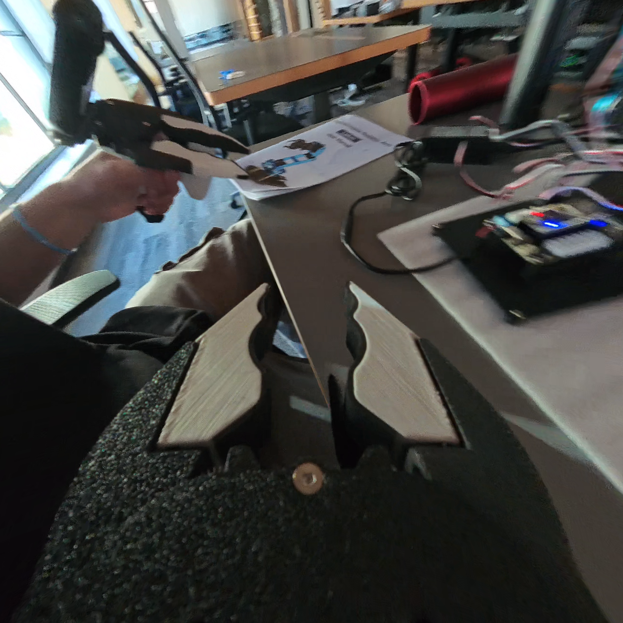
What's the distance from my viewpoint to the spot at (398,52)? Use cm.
roughly 404.8 centimeters

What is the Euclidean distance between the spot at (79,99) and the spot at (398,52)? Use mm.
roughly 5607 millimeters

